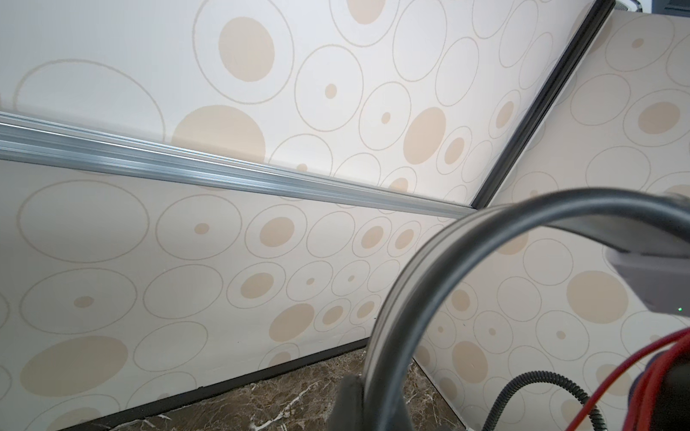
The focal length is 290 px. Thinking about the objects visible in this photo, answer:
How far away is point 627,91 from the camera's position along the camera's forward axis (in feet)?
1.84

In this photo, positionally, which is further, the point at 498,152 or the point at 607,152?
the point at 498,152

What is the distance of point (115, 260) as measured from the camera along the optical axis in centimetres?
38.0

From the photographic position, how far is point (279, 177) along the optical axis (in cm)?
39.2

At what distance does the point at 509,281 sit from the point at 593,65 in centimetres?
50.2

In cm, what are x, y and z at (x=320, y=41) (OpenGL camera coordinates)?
(-2.7, 19.7, -36.0)

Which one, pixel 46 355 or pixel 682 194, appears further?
pixel 682 194

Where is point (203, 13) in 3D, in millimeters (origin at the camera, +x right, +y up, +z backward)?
(-134, 181, -295)

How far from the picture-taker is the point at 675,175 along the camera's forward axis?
49.6 centimetres

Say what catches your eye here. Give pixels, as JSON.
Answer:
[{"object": "grey band", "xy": [405, 307]}]

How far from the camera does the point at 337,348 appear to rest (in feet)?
2.52

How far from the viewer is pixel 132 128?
316 mm

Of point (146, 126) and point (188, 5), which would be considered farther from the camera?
point (146, 126)

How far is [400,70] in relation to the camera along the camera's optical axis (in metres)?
0.44

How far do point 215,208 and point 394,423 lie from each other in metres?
0.39

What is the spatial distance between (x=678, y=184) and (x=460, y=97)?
43.7 centimetres

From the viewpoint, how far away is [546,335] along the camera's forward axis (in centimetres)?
63.4

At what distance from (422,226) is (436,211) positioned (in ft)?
0.26
